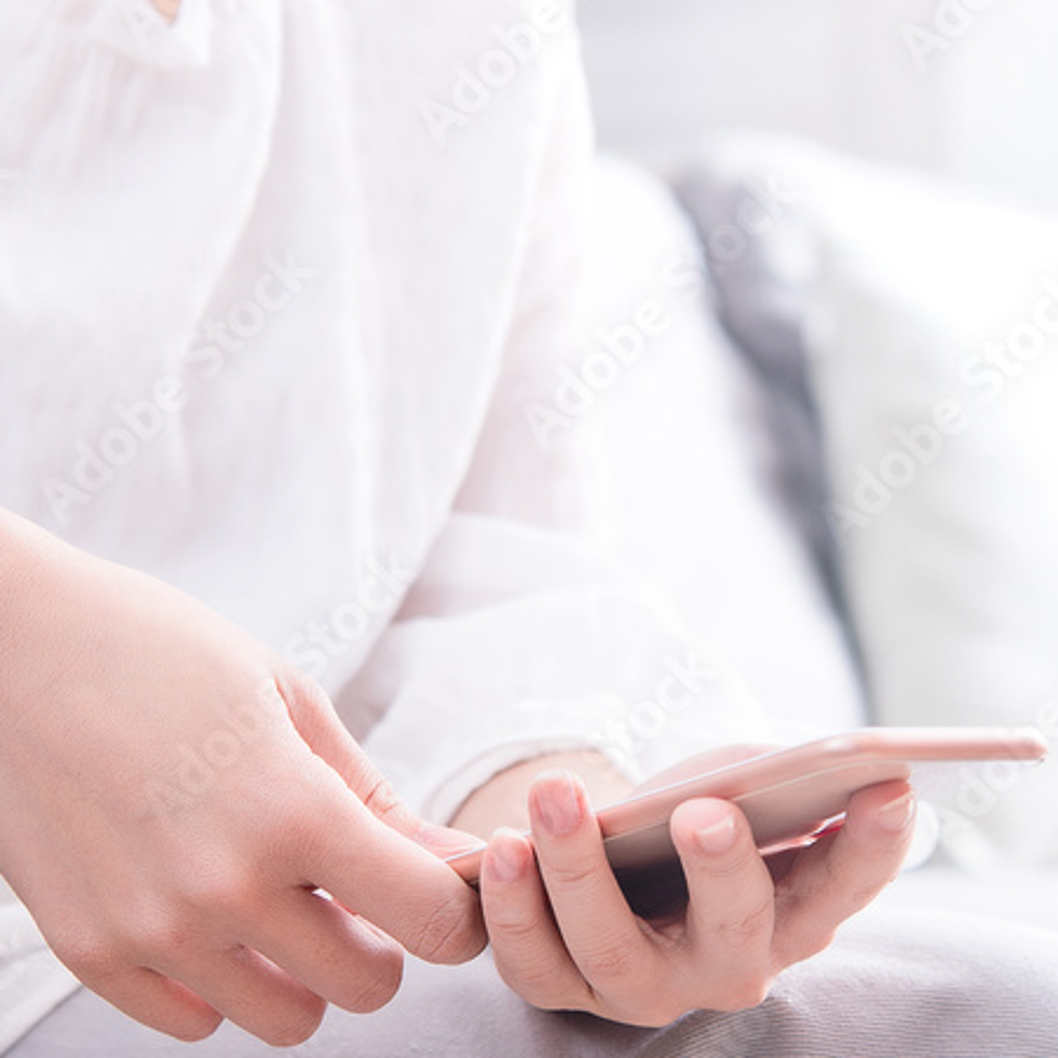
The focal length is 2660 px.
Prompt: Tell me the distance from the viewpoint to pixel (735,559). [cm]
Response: 121.9 cm, roughly.

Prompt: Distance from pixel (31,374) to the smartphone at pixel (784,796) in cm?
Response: Looks like 32.8 cm.

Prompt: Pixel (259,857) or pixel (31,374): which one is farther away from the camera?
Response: It would be pixel (31,374).

